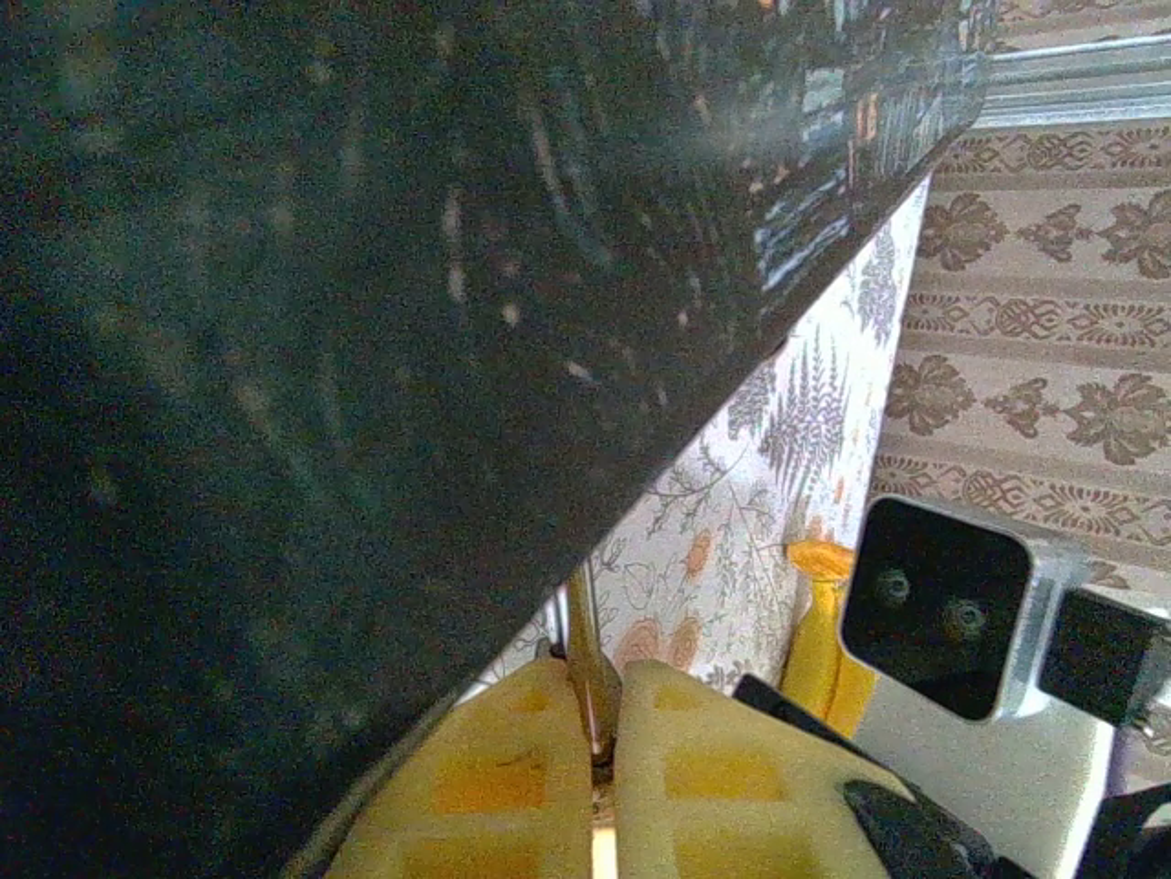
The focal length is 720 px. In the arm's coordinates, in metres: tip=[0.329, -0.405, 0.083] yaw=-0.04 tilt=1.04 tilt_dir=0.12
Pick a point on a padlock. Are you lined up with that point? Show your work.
Padlock: pixel (595, 669)
Going straight down, the gripper lands at: (295, 583)
Offset right in the image ≈ -0.007 m (measured in the arm's xy plane; from this camera angle, the point appears right of the landing spot)
Offset up in the image ≈ 0.010 m (measured in the arm's xy plane; from this camera angle, the point appears below the landing spot)
Image right, in the arm's axes = (cos(yaw), sin(yaw)) = (cos(-0.04), sin(-0.04)) = (0.999, -0.040)
Image up, in the arm's axes = (-sin(yaw), cos(yaw)) = (0.040, 0.999)
Move = offset right × image right + offset up × image up = -0.007 × (0.999, -0.040) + 0.010 × (0.040, 0.999) = (-0.007, 0.010) m
Target = tip + move = (0.329, -0.405) + (-0.007, 0.010) = (0.322, -0.395) m
Length of the move = √((-0.007)² + 0.010²) = 0.012 m
Lined up (within 0.02 m)? 0.012 < 0.02, so yes
